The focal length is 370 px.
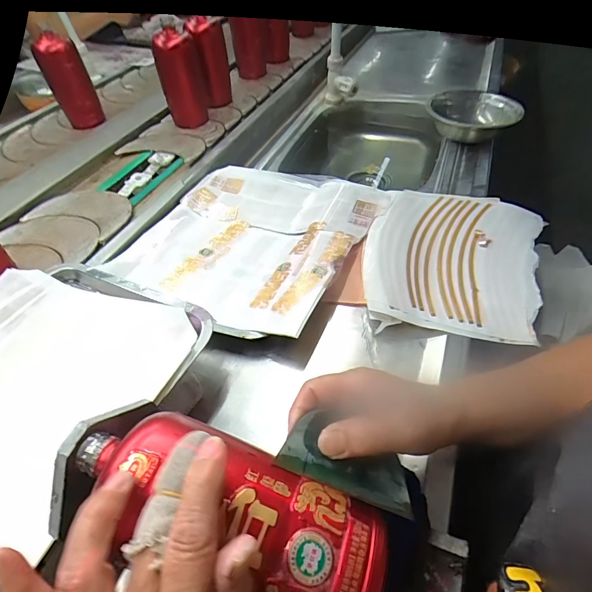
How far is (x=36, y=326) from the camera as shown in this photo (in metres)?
0.418

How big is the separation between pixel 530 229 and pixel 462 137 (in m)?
0.240

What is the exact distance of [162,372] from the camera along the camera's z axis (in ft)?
1.227

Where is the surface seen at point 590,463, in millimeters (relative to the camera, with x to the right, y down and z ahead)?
(154, 88, 194)

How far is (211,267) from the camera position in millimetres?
525

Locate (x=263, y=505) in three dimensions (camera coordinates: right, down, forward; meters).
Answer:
(-0.018, 0.112, 0.198)

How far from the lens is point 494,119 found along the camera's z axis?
71.1 centimetres

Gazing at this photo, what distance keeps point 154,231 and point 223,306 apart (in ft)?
0.652

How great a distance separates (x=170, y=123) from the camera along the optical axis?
0.837m

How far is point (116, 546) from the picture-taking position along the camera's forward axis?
0.208 meters

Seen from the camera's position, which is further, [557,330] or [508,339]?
[557,330]

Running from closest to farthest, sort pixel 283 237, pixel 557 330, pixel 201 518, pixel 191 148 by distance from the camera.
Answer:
pixel 201 518
pixel 283 237
pixel 191 148
pixel 557 330

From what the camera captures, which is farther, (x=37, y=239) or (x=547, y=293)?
(x=547, y=293)

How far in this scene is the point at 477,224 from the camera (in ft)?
1.662

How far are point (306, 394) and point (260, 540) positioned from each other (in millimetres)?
95

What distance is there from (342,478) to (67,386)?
0.295 m

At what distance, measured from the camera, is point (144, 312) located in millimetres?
401

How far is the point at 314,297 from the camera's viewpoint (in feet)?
1.409

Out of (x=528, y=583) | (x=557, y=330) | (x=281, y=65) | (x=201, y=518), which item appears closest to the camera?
(x=201, y=518)

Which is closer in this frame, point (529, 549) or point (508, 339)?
point (529, 549)

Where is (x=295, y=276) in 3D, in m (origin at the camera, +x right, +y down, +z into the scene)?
(0.000, -0.024, 0.462)

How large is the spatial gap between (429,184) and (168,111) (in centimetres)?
60.0

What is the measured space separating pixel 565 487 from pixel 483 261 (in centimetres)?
32.9
